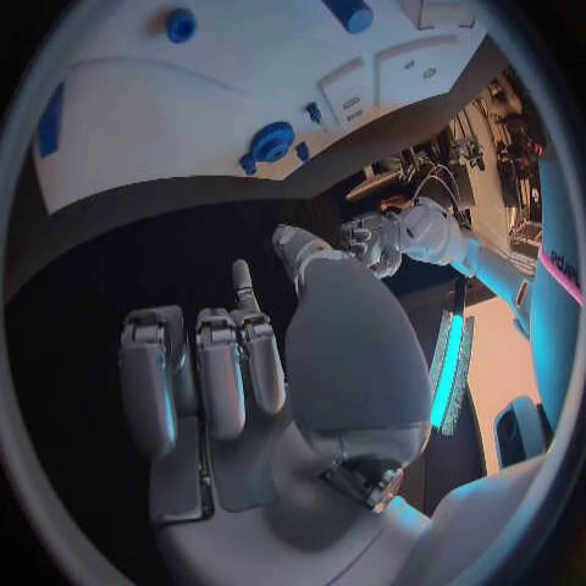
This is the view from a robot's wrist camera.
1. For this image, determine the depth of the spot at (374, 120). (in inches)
8.4
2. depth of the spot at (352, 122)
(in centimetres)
20.0
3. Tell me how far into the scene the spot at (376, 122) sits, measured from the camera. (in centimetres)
22.3
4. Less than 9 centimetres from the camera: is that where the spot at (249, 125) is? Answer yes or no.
no
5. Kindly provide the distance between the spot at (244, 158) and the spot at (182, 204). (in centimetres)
12.6
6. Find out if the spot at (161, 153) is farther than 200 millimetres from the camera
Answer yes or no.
no
